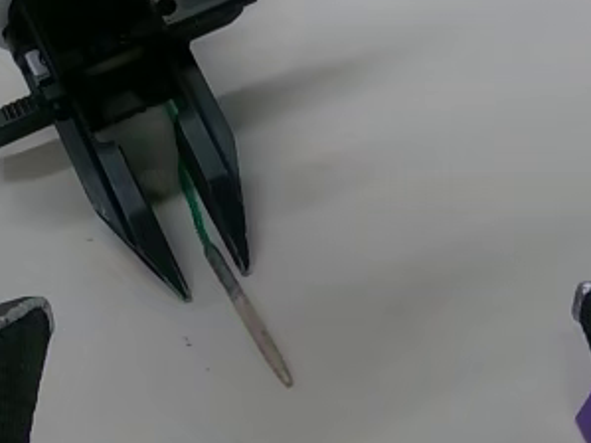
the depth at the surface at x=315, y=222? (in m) around 0.255 m
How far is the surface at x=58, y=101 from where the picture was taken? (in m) around 0.239 m
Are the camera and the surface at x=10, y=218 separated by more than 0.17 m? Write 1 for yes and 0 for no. 1
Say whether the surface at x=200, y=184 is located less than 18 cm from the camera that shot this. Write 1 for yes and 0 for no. 0
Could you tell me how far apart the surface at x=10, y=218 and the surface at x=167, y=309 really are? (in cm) around 6.9 cm
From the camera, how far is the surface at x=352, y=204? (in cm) around 25.9 cm
